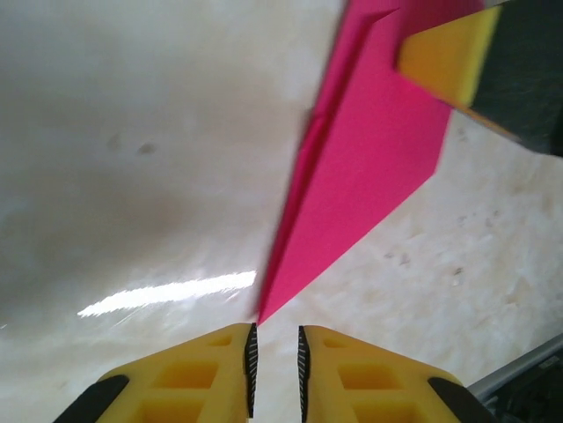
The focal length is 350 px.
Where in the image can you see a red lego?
This image doesn't seem to have a red lego in it.
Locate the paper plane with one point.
column 361, row 176
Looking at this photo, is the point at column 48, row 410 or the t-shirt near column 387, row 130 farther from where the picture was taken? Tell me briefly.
I can't see the t-shirt here.
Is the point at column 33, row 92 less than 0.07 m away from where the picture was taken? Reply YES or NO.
NO.
